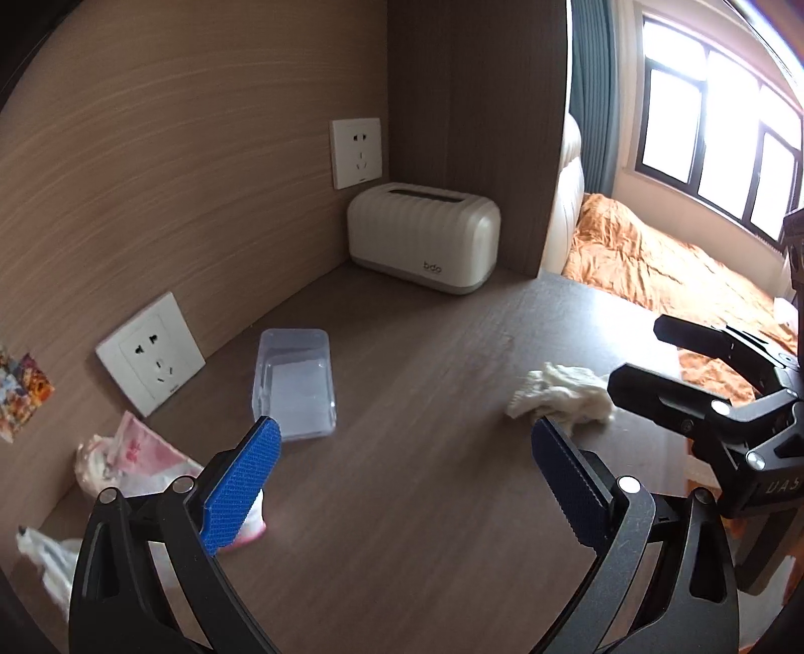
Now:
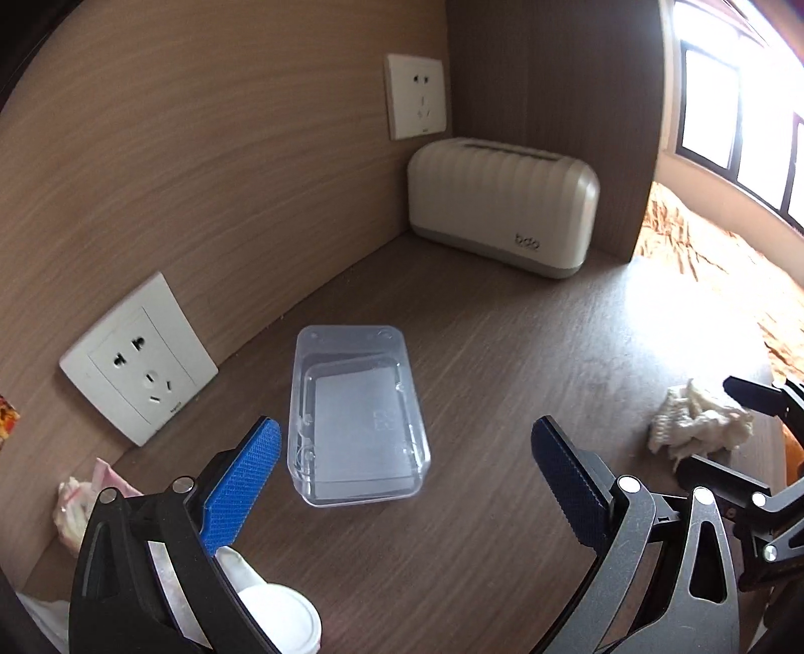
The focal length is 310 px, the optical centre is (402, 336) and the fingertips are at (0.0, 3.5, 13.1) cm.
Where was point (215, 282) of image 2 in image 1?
[206, 299]
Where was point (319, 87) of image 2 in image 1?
[279, 155]
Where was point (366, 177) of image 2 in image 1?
[314, 221]
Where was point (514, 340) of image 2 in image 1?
[413, 340]
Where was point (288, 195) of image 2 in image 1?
[257, 238]
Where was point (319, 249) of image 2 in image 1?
[278, 275]
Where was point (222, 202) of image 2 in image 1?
[212, 244]
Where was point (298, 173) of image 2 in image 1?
[264, 221]
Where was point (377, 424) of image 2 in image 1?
[310, 393]
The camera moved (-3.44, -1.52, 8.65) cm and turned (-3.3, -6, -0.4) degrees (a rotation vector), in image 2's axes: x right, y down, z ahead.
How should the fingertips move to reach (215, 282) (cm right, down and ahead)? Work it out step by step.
Match in image 1: (206, 299)
Lens distortion: too large to triangulate
Estimated depth ≈ 17.0 cm
Right of the camera ≈ -11.9 cm
Down from the camera ≈ -3.4 cm
From the fingertips = (right, down, depth) - fingertips = (-11.9, -3.4, 17.0) - (0.0, 3.5, 13.1) = (-11.9, -6.9, 3.9) cm
Would the fingertips close on that exact spot? no
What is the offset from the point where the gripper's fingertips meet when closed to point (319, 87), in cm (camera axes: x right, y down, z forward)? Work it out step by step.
Match in image 1: (279, 155)
Lens distortion: too large to triangulate
Estimated depth ≈ 15.8 cm
Right of the camera ≈ -5.8 cm
Down from the camera ≈ -17.3 cm
From the fingertips = (right, down, depth) - fingertips = (-5.8, -17.3, 15.8) - (0.0, 3.5, 13.1) = (-5.8, -20.8, 2.7) cm
Would the fingertips close on that exact spot? no
